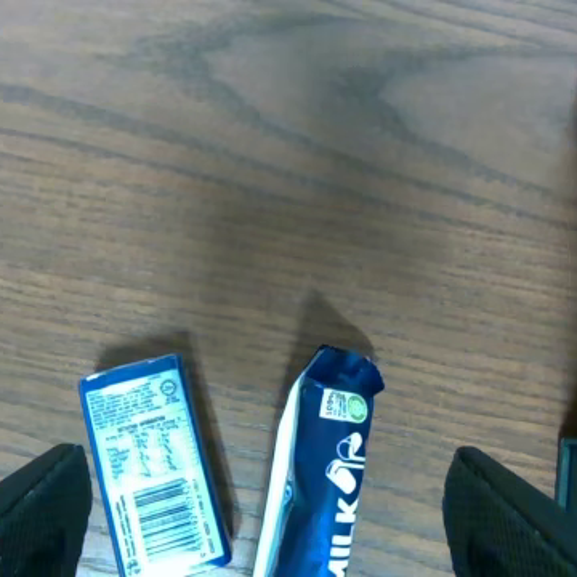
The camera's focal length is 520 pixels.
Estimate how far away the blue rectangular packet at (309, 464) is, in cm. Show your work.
True size ≈ 3.4 cm
Endpoints: (275, 457), (363, 475)
Size in the image = √((363 - 275)² + (475 - 457)²) = 90 px
Depth = focal length × true size / size in the image = 520 × 3.4 / 90 = 19.6 cm
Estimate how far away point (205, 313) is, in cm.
21.9
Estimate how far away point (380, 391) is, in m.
0.21
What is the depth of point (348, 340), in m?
0.22
